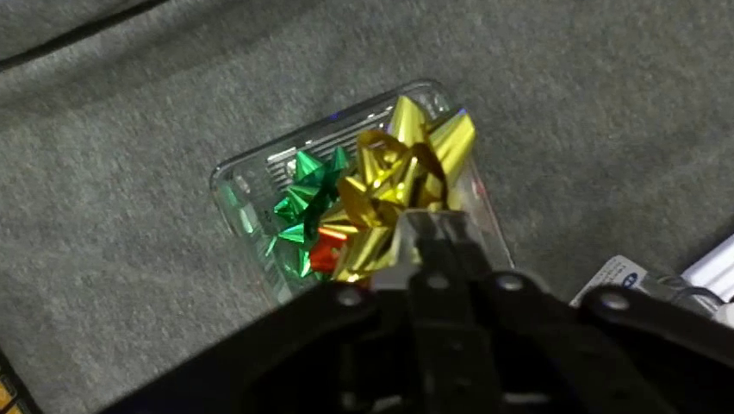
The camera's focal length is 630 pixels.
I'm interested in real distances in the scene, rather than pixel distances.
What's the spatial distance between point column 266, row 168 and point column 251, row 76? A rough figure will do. Around 9 centimetres, point to point.
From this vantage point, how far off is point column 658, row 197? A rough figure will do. Roughly 34 centimetres from the viewpoint.
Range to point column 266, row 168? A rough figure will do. 25 centimetres, roughly.
